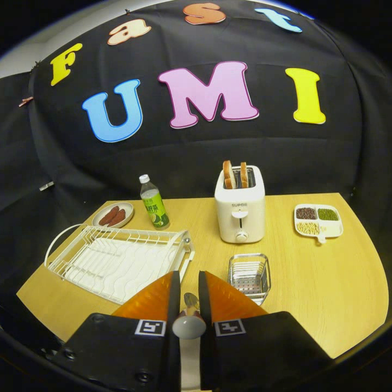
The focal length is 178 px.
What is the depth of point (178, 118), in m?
0.619
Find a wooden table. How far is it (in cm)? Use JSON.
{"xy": [328, 283], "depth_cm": 26.7}
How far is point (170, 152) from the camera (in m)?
0.711
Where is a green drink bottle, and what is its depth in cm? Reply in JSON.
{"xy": [153, 202], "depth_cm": 52.7}
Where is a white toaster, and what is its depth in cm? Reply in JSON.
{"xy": [240, 205], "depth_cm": 38.7}
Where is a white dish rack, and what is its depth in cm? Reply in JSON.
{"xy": [119, 261], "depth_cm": 46.6}
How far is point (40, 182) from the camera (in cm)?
78.3
